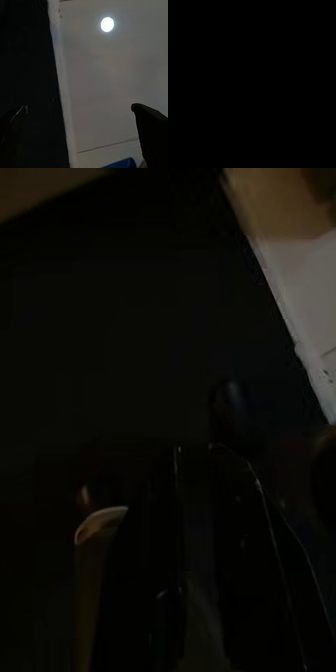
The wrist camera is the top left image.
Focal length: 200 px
> So how far away from us is the spot at pixel (62, 59) in this picture? [meters] Roughly is fine. Digits only.
0.64
> Measure the straight-line distance from the spot at pixel (90, 48) to the black mat at (5, 83). [meters] Roughly is fine. Digits only.
0.30
> Let me know the depth of the black mat at (5, 83). [meters] Roughly is fine. Digits only.
0.62
> How far is the spot at pixel (58, 21) located from the spot at pixel (37, 47)? [meters] Roughly is fine. Digits only.
0.10
> what depth is the spot at pixel (89, 70) at
[meters] Roughly is fine. Digits only.
0.69
> Could you estimate how far the spot at pixel (84, 164) is from the camera? [meters] Roughly is fine. Digits only.
0.82
